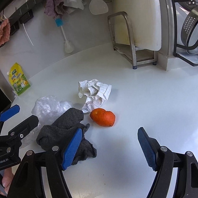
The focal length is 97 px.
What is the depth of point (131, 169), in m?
0.109
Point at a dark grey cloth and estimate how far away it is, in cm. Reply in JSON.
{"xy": [65, 129], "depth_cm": 12.7}
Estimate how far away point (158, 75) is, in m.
0.218
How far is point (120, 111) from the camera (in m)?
0.174
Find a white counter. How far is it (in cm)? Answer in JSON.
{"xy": [171, 101], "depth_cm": 16.2}
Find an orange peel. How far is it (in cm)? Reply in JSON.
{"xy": [102, 117], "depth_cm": 14.8}
